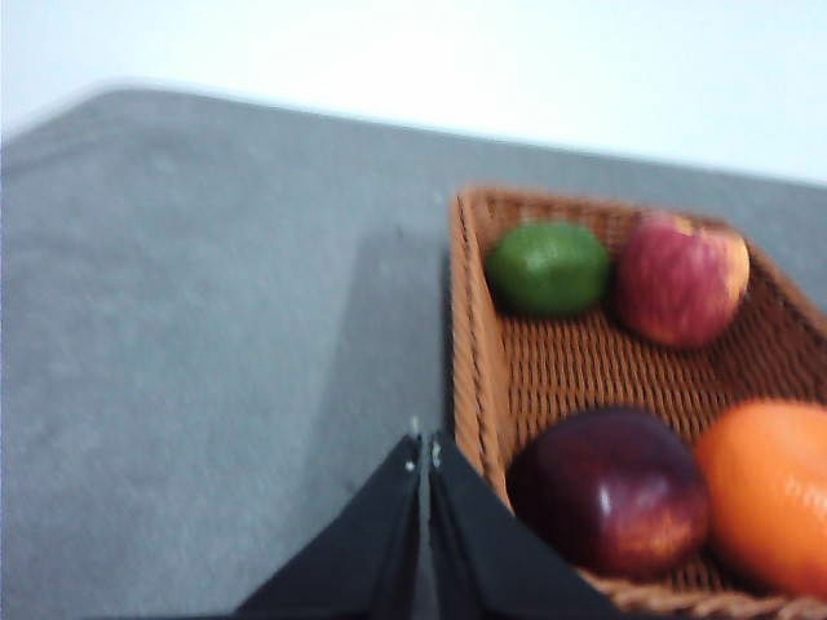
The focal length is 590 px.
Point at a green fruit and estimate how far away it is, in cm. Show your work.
Location: (549, 268)
Opposite edges: (547, 220), (547, 317)
Size in the image = 317 - 220 = 97 px
Real size: about 5.9 cm
Depth = focal length * real size / size in the image = 590 * 5.9 / 97 = 35.9 cm
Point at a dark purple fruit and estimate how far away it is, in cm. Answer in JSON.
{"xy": [607, 491], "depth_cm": 18.9}
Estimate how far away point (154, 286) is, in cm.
35.9
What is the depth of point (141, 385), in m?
0.29
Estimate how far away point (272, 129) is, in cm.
63.6
